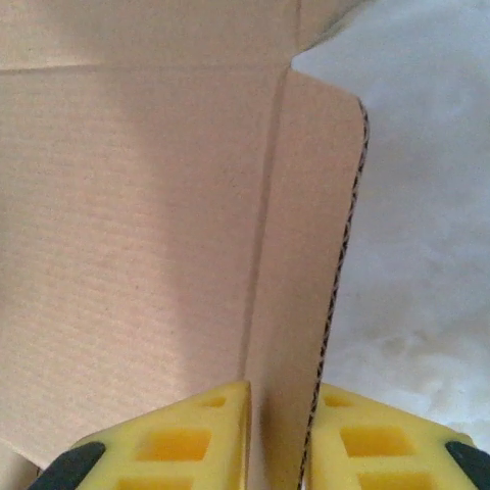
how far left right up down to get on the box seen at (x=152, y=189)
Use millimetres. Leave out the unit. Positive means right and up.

(-41, 32)

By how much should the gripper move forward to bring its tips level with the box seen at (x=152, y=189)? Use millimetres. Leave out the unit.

60

